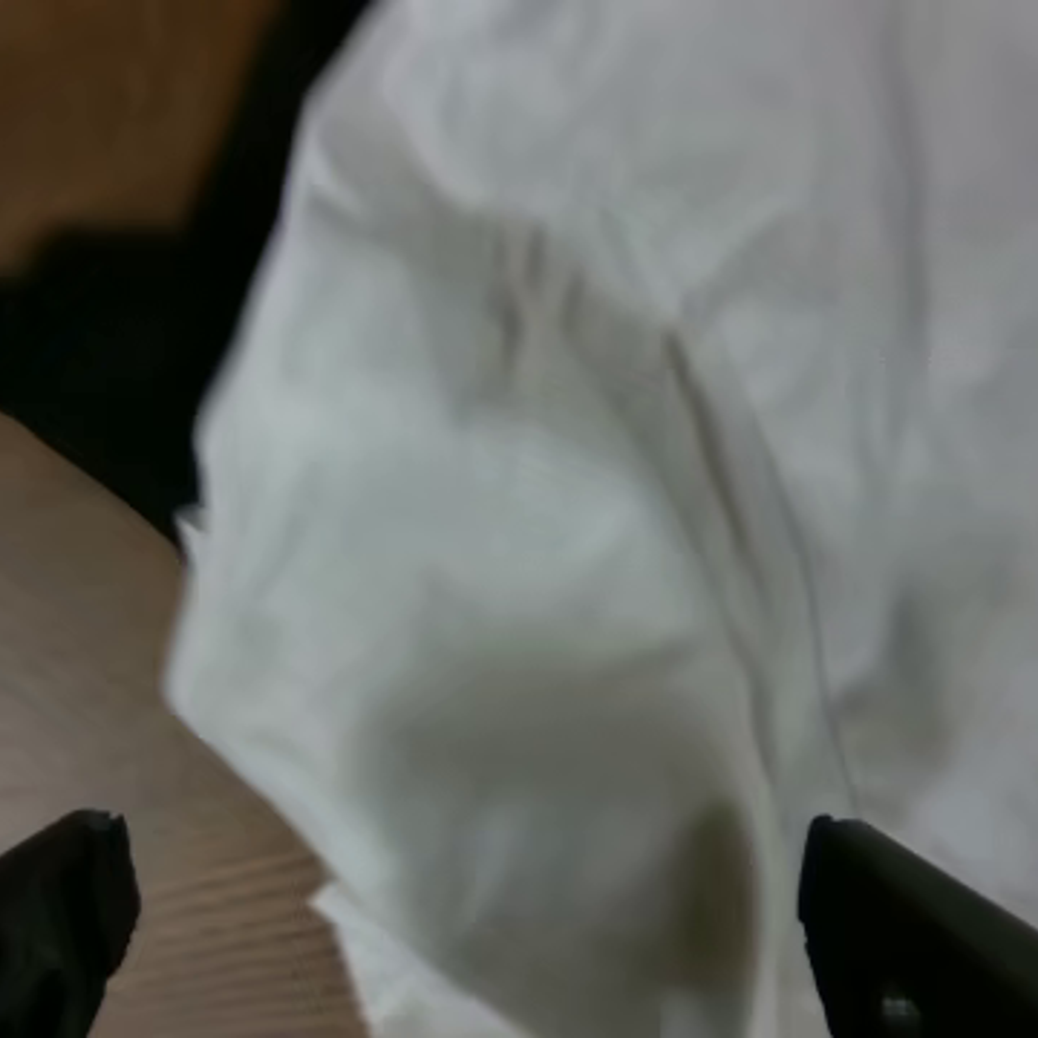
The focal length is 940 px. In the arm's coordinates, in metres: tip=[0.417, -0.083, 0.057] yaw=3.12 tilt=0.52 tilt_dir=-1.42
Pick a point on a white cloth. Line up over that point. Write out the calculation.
White cloth: pixel (811, 376)
Where the gripper would land: (507, 749)
Offset right in the image ≈ 0.053 m
Offset up in the image ≈ 0.065 m
Image right, in the arm's axes = (cos(yaw), sin(yaw)) = (cos(3.12), sin(3.12)) = (-1.000, 0.022)
Image up, in the arm's axes = (-sin(yaw), cos(yaw)) = (-0.022, -1.000)
Move = offset right × image right + offset up × image up = 0.053 × (-1.000, 0.022) + 0.065 × (-0.022, -1.000) = (-0.054, -0.064) m
Goal = tip + move = (0.417, -0.083) + (-0.054, -0.064) = (0.363, -0.147) m
Distance to move = √((-0.054)² + (-0.064)²) = 0.084 m
Already lined up (within 0.02 m)? 0.084 ≥ 0.02, so no
